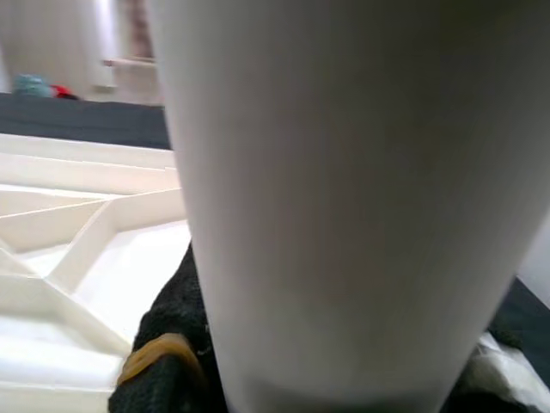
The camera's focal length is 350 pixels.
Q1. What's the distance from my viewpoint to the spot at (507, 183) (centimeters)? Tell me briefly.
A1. 4.4 centimeters or so.

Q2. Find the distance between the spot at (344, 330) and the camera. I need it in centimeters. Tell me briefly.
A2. 5.3 centimeters.

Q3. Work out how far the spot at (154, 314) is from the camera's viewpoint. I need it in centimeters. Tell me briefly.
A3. Looks like 6.6 centimeters.

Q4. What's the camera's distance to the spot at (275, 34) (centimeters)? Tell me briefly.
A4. About 3.8 centimeters from the camera.

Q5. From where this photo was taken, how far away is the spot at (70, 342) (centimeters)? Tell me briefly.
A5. 17.1 centimeters, roughly.

